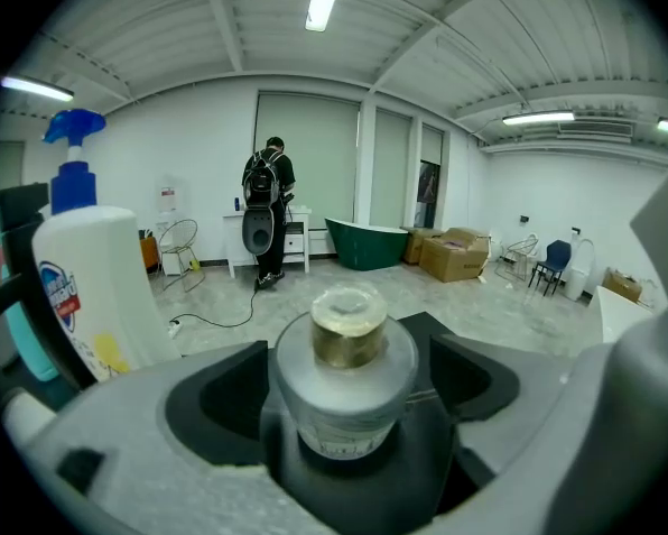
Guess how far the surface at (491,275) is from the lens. 209.9 cm
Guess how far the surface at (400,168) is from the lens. 257.4 cm
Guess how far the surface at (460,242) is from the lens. 192.5 cm
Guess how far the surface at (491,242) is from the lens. 253.8 cm
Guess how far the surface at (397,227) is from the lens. 298.4 cm
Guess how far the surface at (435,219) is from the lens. 314.6 cm
